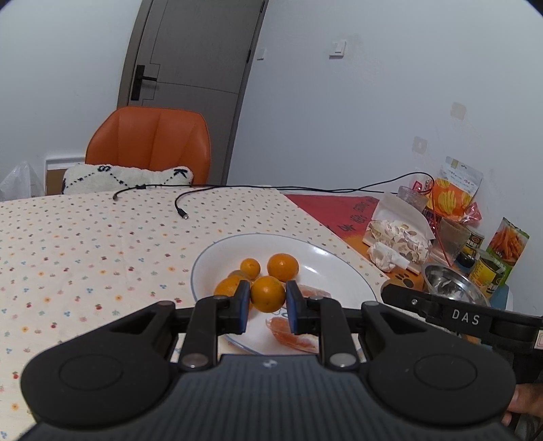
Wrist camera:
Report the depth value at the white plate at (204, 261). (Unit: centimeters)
about 26.8 cm
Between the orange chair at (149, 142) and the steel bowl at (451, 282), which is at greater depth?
the orange chair
